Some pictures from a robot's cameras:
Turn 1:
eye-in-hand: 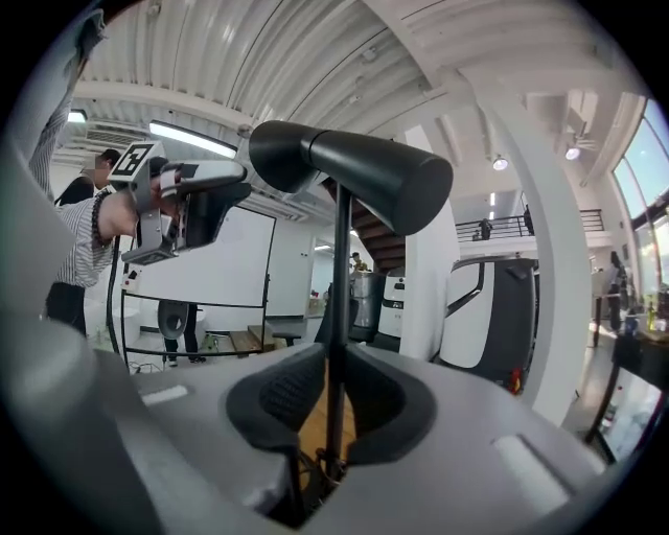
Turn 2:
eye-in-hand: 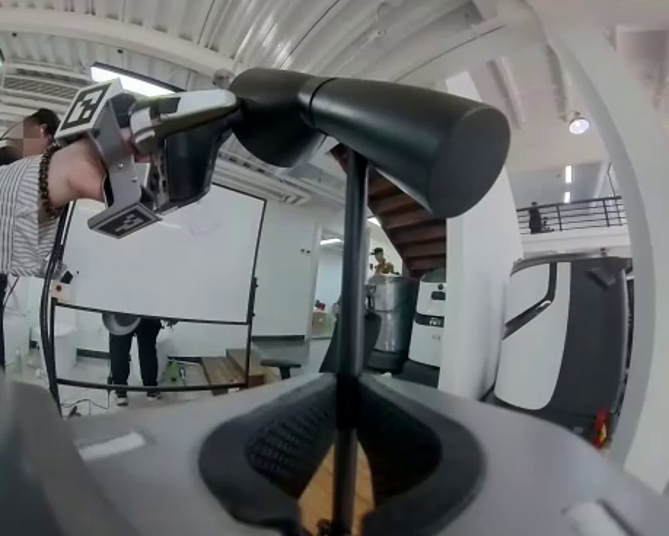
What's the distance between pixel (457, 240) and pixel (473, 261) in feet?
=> about 0.6ft
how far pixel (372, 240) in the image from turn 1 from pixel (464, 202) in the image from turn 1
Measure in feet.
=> about 18.1ft
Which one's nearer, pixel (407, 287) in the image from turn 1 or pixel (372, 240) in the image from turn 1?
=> pixel (407, 287) in the image from turn 1
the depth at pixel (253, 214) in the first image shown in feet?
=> about 4.4ft
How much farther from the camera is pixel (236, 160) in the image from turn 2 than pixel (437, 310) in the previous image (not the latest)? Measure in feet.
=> 5.1ft
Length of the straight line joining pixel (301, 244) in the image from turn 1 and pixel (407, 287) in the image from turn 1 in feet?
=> about 10.3ft
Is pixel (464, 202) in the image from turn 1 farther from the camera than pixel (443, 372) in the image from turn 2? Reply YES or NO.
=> YES
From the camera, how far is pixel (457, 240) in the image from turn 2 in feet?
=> about 3.4ft
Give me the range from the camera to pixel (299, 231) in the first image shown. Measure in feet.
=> about 12.3ft
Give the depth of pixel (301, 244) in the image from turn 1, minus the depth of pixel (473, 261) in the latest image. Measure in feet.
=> 8.9ft
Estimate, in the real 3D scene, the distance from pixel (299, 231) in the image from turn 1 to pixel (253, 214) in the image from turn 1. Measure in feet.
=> about 8.0ft
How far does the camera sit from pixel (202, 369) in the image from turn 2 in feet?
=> about 7.6ft
